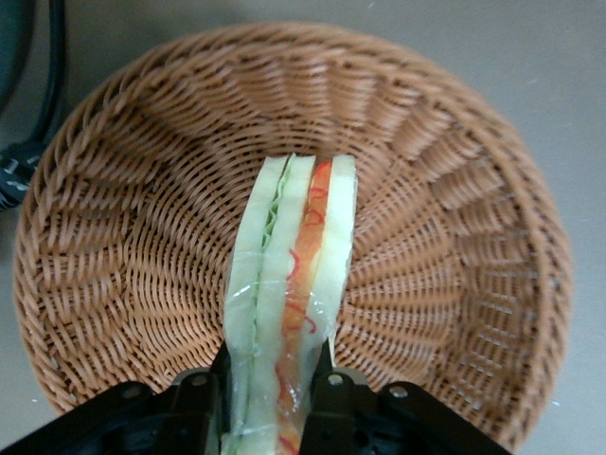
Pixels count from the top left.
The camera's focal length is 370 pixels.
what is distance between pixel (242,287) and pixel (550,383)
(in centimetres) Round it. 16 centimeters
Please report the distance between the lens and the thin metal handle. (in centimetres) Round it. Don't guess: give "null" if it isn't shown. null
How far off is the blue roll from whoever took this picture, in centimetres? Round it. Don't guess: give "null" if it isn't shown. null
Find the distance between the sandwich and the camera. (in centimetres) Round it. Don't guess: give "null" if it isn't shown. 14 centimeters
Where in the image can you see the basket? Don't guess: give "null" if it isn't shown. (454,190)
